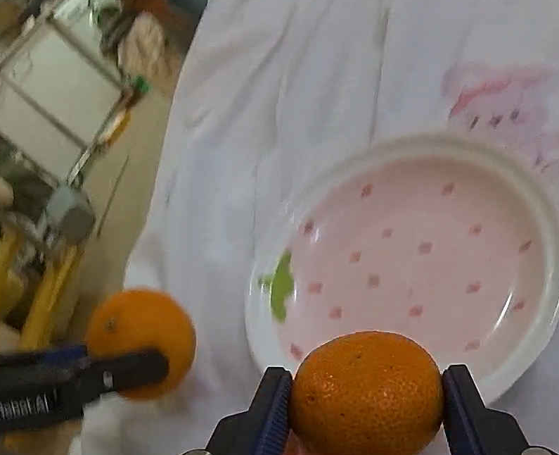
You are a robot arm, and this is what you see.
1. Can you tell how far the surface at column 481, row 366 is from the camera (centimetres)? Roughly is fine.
19 cm
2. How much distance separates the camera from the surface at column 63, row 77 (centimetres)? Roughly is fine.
229 cm
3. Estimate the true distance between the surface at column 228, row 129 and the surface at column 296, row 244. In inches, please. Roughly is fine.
7 in
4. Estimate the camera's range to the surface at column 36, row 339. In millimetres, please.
1286 mm
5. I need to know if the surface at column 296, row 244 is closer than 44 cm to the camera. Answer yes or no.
Yes
